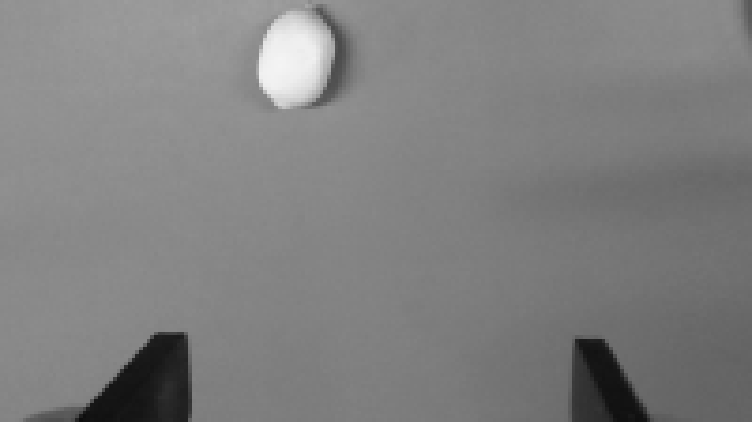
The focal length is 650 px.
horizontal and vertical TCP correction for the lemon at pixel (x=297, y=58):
95 mm left, 84 mm up.
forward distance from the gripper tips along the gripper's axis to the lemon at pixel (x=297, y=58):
389 mm.
